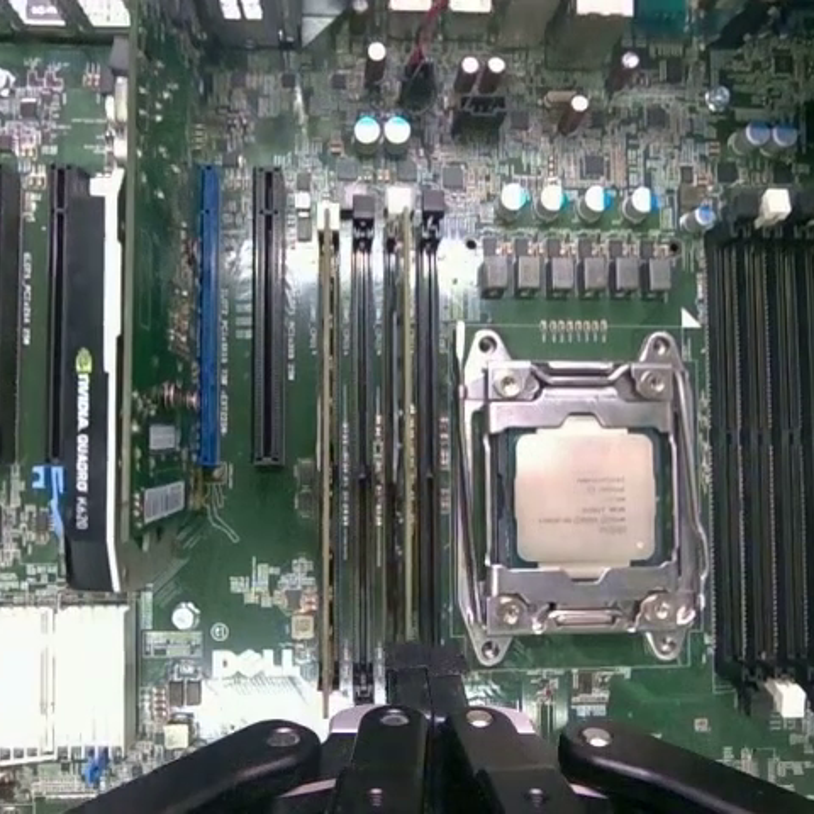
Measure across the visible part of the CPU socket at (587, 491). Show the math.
True size: about 7.6 cm
Edges: (454, 496), (698, 487)
Size in the image = sqrt((698 - 454)^2 + (496 - 487)^2) = 244 px
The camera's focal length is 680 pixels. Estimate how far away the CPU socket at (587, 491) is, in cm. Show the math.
Depth = focal length * true size / size in the image = 680 * 7.6 / 244 = 21.2 cm
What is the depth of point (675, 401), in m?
0.211
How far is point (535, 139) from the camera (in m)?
0.215
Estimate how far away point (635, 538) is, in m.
0.204
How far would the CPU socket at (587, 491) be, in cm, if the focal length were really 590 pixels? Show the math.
Depth = focal length * true size / size in the image = 590 * 7.6 / 244 = 18.4 cm
